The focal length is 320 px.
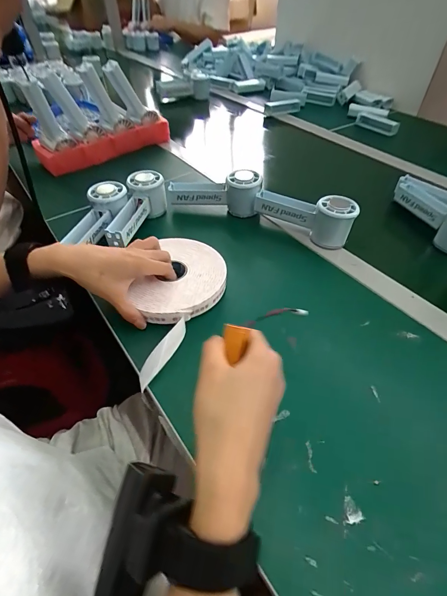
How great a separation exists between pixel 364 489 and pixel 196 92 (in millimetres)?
1072

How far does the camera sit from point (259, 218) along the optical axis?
0.52 meters

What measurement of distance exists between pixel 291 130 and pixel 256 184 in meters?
0.42

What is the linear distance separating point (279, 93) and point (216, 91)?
0.20 m

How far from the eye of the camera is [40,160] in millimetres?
627

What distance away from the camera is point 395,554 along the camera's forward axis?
0.23 meters

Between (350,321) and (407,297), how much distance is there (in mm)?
93

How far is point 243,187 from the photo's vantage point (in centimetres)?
49.2

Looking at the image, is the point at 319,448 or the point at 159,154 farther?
the point at 159,154

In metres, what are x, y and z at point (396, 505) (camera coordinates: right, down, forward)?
(0.138, 0.165, 0.251)

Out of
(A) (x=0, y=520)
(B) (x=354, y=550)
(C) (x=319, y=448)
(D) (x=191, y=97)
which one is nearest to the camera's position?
(A) (x=0, y=520)

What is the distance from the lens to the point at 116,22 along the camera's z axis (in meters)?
1.33

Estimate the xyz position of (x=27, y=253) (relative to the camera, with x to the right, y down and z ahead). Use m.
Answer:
(-0.204, -0.046, 0.329)

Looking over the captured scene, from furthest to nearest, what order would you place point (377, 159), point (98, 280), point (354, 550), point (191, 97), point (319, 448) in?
point (191, 97) > point (377, 159) > point (98, 280) > point (319, 448) > point (354, 550)

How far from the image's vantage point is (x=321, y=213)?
45.2 centimetres

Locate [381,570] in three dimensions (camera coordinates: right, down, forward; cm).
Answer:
(11.3, 19.4, 22.5)

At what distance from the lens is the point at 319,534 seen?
0.787ft

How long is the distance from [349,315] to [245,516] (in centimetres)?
26.4

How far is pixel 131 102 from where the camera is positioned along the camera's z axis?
0.66m

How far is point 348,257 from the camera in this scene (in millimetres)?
464

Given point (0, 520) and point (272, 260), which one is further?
point (272, 260)

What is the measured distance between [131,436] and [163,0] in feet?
6.85

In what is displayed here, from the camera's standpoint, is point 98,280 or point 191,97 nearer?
point 98,280
